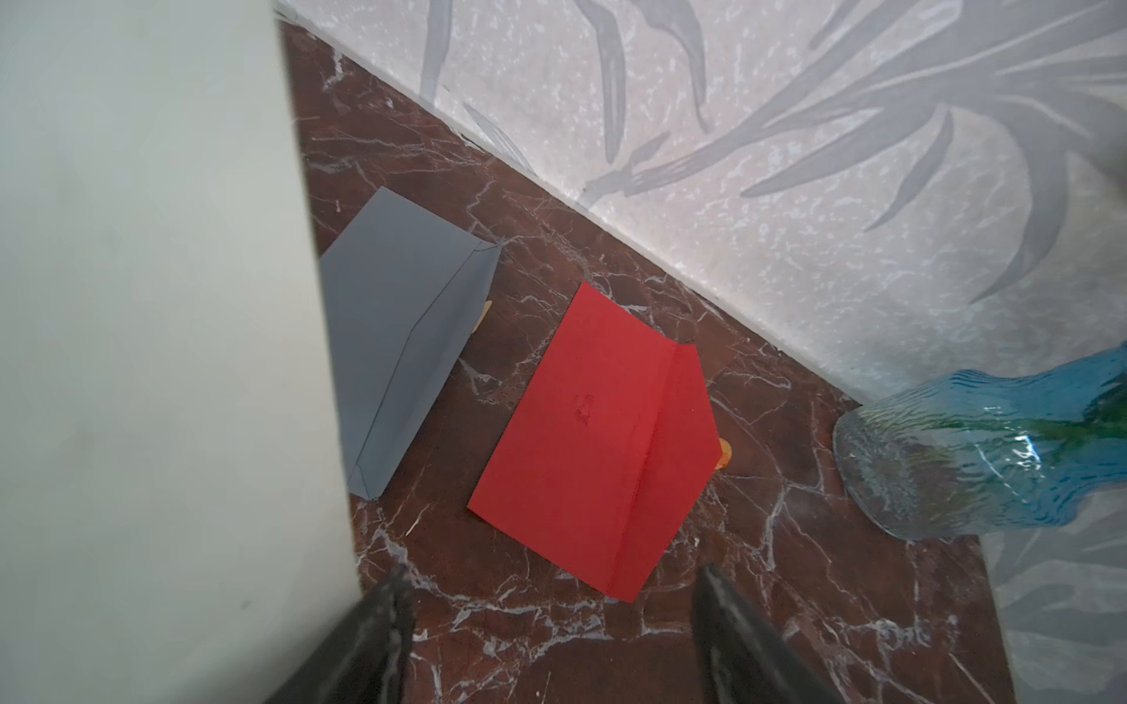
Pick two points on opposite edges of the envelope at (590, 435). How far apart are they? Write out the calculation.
Actual size ≈ 14.4 cm
Edges: (523, 396), (697, 498)
Size in the image = √((697 − 523)² + (498 − 396)²) = 202 px
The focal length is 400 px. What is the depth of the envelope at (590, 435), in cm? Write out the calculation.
Distance = focal length × actual size / size in the image = 400 × 14.4 / 202 = 28.5 cm
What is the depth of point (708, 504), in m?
0.327
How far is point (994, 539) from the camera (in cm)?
48.6
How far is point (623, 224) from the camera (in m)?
0.461
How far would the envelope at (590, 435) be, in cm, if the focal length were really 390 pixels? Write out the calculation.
Distance = focal length × actual size / size in the image = 390 × 14.4 / 202 = 27.8 cm
